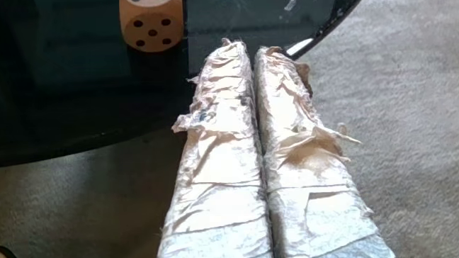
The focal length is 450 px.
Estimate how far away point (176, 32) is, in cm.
37.2
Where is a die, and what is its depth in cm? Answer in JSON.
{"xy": [151, 10], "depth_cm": 34.7}
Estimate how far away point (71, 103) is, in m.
0.35
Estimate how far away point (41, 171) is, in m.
0.80
